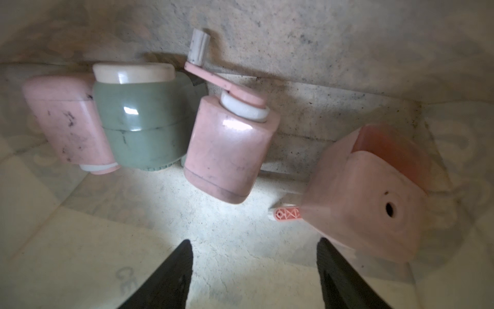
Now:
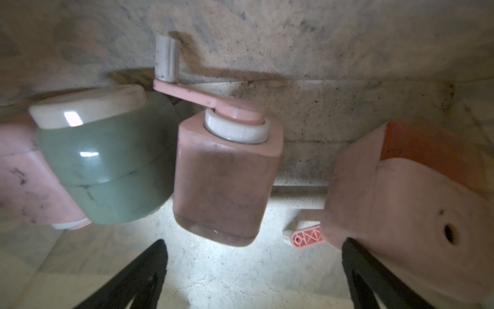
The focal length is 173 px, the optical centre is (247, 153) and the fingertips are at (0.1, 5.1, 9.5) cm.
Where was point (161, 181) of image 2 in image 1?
[177, 141]
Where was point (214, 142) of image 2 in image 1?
[226, 114]
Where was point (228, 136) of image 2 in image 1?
[237, 112]
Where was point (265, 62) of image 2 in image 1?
[271, 62]
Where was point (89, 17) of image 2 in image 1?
[146, 7]
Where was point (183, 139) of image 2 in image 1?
[203, 109]
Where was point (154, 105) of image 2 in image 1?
[180, 81]
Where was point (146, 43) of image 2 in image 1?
[182, 33]
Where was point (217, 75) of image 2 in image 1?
[232, 68]
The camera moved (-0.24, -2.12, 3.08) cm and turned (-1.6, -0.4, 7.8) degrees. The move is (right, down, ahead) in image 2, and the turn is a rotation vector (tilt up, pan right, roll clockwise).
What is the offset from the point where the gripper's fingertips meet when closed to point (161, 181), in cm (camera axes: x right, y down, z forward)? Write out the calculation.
Match in image 1: (177, 141)
Lens distortion: small
Corrected for the turn = (177, 141) rotated by (1.6, 0.4, -7.8) degrees = (177, 146)
Disparity in y = 146 - 181 = -35 px
Pixels from centre = 146 - 153 = -7 px
Depth = (focal length · move down - pixels from centre · move ahead) / disparity = (173 · (-2.12) - (-7) · 3.08) / (-35) = (-366.76 - (-21.56)) / (-35) = -345.2 / (-35) = 9.9 cm
Right of the camera = (x - centre x) · depth / focal length = (161 - 247) · 9.9 / 173 = -4.9 cm
Down from the camera = (y - centre y) · depth / focal length = (181 - 153) · 9.9 / 173 = 1.6 cm
From the fingertips = (right, down, depth) - fingertips = (-4.9, 1.6, 9.9) - (0.1, 5.1, 9.5) = (-5.0, -3.5, 0.4) cm
Is that point where the fingertips would close? no
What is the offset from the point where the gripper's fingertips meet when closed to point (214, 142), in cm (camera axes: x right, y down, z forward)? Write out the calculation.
Match in image 1: (226, 114)
Lens distortion: small, but non-square pixels can throw off triangulation
Depth ≈ 8.2 cm
Right of the camera = (x - centre x) · depth / focal length = (214 - 247) · 8.2 / 173 = -1.6 cm
Down from the camera = (y - centre y) · depth / focal length = (142 - 153) · 8.2 / 173 = -0.5 cm
From the fingertips = (right, down, depth) - fingertips = (-1.6, -0.5, 8.2) - (0.1, 5.1, 9.5) = (-1.7, -5.6, -1.3) cm
Is that point where the fingertips would close? no
